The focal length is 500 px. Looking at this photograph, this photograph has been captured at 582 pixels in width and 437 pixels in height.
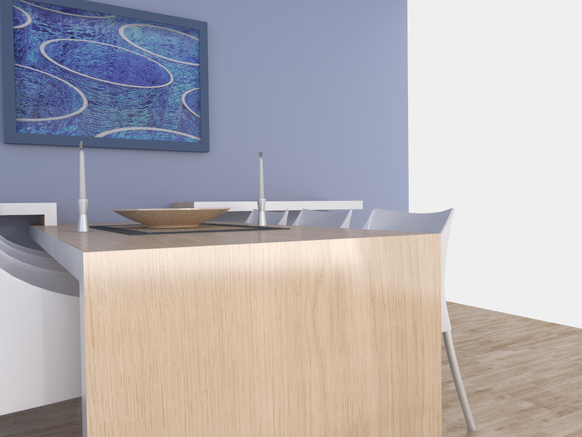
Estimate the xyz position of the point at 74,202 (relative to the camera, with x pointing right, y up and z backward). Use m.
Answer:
(-1.36, 0.10, -3.17)

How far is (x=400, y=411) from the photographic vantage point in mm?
1444

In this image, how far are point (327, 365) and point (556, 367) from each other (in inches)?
66.9

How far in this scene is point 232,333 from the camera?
1.18 meters

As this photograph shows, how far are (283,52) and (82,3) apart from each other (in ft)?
4.80

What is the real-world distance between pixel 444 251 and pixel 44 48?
2.62 metres

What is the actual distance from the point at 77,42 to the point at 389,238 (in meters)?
2.58

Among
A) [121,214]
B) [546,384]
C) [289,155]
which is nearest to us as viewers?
[121,214]

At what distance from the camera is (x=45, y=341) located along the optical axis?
44.2 inches

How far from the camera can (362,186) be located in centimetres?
430

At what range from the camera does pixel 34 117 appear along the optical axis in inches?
118

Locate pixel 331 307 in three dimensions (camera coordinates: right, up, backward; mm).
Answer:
(105, -233, -1320)

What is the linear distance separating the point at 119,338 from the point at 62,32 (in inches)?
104

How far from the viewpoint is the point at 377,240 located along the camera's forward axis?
139 cm

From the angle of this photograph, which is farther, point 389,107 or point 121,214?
point 389,107

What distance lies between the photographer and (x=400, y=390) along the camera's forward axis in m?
1.45

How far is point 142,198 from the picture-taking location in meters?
3.38

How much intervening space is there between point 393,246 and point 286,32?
2929 mm

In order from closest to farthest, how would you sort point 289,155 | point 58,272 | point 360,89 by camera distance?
point 58,272, point 289,155, point 360,89

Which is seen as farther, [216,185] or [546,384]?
[216,185]

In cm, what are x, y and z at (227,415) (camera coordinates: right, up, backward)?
(-15, -46, -118)

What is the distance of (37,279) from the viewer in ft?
4.95
